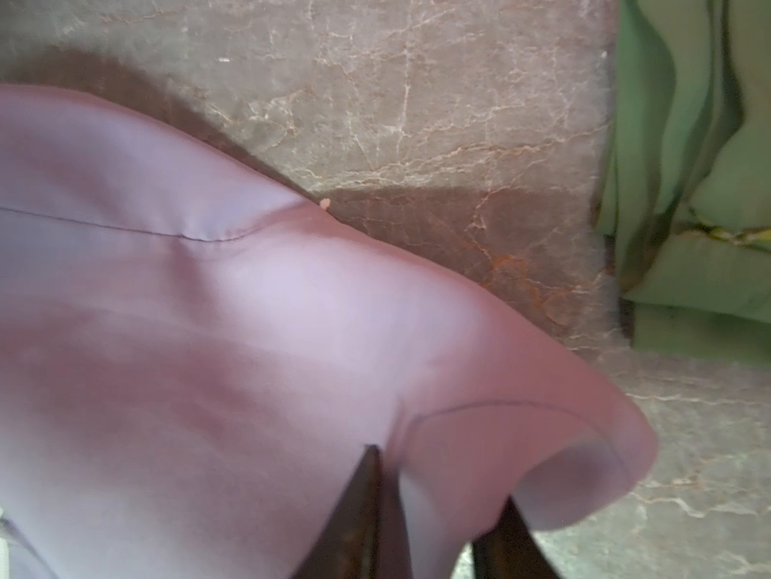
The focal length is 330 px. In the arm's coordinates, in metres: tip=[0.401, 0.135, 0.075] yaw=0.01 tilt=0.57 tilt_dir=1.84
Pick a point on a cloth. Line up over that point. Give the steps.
Cloth: at (744, 208)
Where the gripper would land: (442, 407)
Error right in the picture: about 0.109 m
Error up in the picture: about 0.077 m
Picture right, in the arm's axes = (cos(yaw), sin(yaw)) = (cos(0.01), sin(0.01)) = (1.000, 0.010)
Picture up, in the arm's axes = (-sin(yaw), cos(yaw)) = (-0.010, 1.000)
Move = error right * picture right + error up * picture up = 0.109 * (1.000, 0.010) + 0.077 * (-0.010, 1.000) = (0.108, 0.078) m
Target = tip + move = (0.401, 0.135) + (0.108, 0.078) = (0.509, 0.213) m
Length of the move = sqrt(0.108^2 + 0.078^2) = 0.133 m
Lined up already (within 0.02 m)? 0.133 >= 0.02, so no
